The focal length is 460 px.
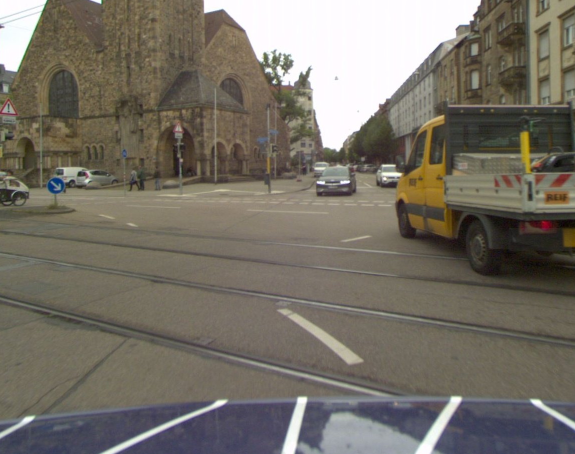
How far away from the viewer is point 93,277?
23.1 ft

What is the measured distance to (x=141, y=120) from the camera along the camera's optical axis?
4190 cm

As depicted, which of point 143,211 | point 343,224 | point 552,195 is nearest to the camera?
point 552,195

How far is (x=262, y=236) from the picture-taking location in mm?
10625

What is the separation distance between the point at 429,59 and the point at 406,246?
226ft

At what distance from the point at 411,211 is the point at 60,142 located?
4380cm

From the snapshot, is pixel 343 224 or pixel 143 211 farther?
pixel 143 211

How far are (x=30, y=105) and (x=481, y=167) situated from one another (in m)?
55.0

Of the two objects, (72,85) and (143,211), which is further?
(72,85)

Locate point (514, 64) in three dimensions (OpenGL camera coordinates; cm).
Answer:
(1848, 1320, -3493)

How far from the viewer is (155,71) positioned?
40.3 meters

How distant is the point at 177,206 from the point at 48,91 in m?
38.6

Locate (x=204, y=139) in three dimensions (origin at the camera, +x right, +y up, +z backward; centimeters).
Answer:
(-704, 762, -3853)

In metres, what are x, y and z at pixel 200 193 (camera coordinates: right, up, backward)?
(-5.65, 2.33, -30.06)

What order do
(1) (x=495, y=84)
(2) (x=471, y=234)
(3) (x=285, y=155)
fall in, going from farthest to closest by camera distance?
(3) (x=285, y=155), (1) (x=495, y=84), (2) (x=471, y=234)

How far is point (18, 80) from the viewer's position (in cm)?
5036

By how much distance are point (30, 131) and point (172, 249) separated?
4304 centimetres

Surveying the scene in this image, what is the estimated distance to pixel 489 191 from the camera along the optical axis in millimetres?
5805

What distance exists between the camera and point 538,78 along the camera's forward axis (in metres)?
33.1

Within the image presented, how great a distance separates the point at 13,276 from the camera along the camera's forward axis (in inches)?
285

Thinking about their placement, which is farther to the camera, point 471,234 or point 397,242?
point 397,242

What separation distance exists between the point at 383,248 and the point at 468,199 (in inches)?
121

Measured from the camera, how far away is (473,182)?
5.94m
